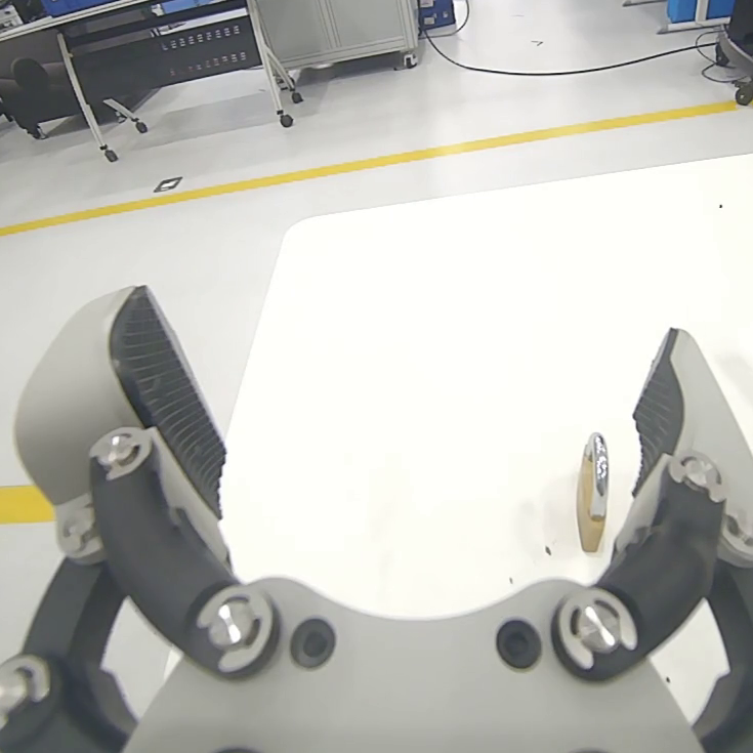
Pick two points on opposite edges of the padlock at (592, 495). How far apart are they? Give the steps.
Physical span ≈ 6.4 cm
Edge pixels: (589, 552), (596, 434)
Span in the image = sqrt((596 - 589)^2 + (552 - 434)^2) = 118 px
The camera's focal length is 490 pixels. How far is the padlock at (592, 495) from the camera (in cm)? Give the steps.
Depth = focal length * physical span / span in the image = 490 * 6.4 / 118 = 26.6 cm
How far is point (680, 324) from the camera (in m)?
0.350
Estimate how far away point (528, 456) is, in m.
0.302
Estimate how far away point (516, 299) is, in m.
0.393
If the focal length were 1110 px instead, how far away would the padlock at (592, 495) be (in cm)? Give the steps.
Depth = focal length * physical span / span in the image = 1110 * 6.4 / 118 = 60.2 cm
